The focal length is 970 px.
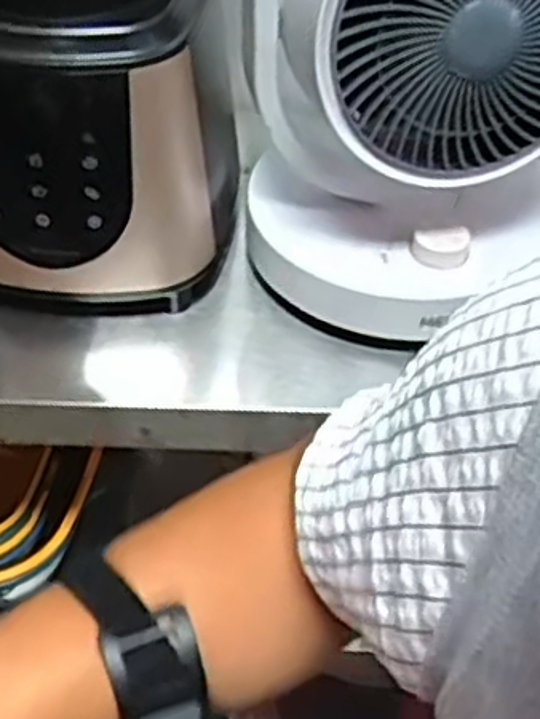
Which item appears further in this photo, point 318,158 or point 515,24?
point 318,158

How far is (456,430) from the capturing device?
25.1 centimetres

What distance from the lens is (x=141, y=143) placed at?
1.783 feet

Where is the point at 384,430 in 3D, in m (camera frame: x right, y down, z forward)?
(0.036, 0.022, 0.308)

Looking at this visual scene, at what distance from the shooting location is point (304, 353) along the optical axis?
0.62 m

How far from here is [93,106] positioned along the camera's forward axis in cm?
51.9

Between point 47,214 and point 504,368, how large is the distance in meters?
0.39

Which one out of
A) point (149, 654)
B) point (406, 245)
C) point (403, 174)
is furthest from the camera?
point (406, 245)

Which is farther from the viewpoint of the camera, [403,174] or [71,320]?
[71,320]

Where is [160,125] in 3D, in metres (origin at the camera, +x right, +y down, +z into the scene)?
(-0.063, -0.134, 0.547)

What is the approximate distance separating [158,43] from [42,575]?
41.4 centimetres

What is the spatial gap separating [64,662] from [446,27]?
0.35m

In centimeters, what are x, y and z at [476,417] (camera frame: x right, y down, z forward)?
(5.1, 1.4, 24.2)

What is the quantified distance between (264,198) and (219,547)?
301 millimetres

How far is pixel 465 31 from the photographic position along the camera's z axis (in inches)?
19.27

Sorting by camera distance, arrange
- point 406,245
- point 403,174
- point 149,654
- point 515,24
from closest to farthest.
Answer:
point 149,654 < point 515,24 < point 403,174 < point 406,245

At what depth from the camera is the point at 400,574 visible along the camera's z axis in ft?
0.89

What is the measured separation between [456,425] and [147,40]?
13.44 inches

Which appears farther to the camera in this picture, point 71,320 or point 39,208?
point 71,320

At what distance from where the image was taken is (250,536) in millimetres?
403

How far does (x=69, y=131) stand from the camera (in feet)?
1.73

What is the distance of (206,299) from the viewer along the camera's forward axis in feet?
2.11

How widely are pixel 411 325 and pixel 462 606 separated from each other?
367 mm
